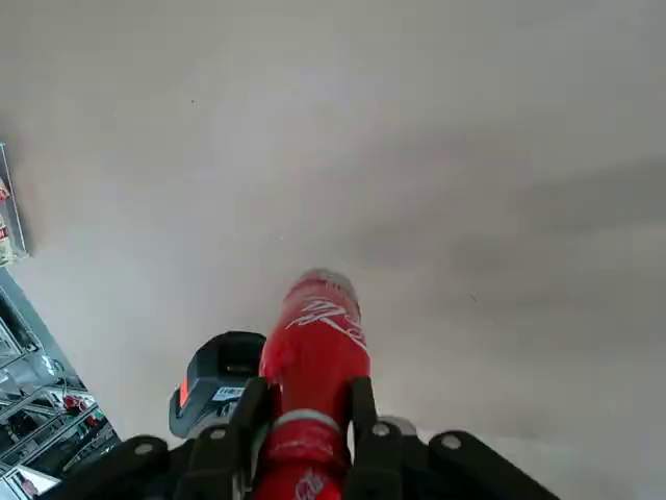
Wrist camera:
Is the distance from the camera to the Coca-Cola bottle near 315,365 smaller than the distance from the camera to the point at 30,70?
yep
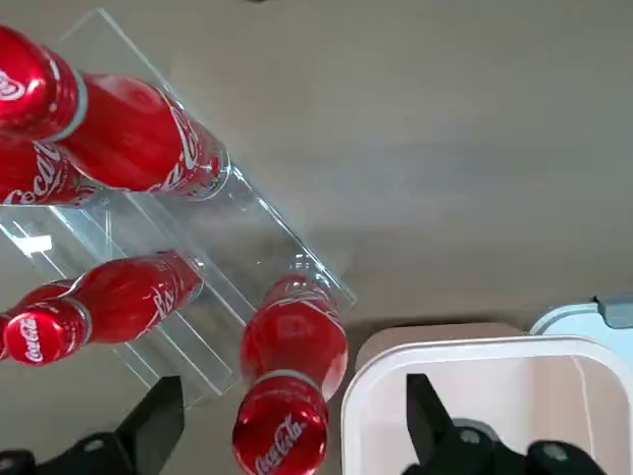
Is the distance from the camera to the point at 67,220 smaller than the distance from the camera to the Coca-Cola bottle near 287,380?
nope
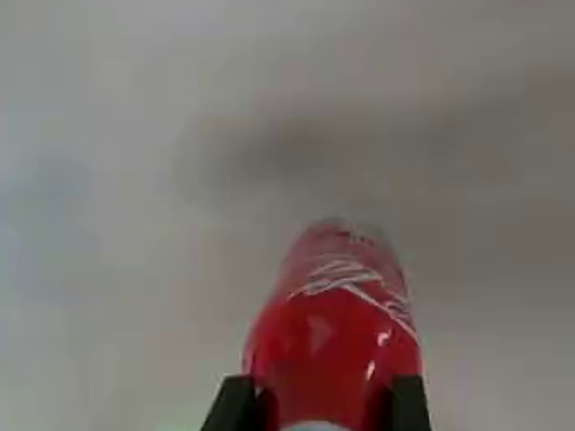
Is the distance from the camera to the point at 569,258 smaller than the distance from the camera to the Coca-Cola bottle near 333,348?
nope
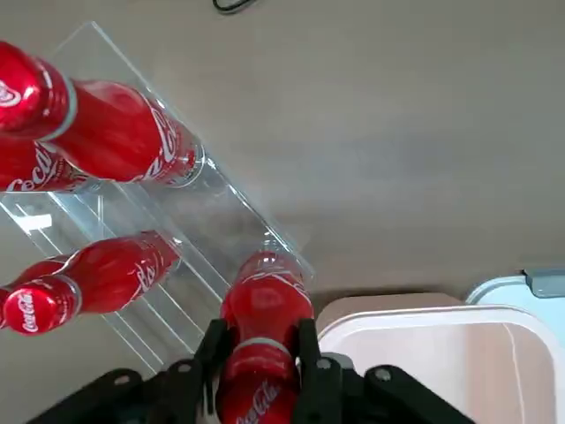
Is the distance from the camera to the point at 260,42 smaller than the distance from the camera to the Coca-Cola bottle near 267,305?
nope
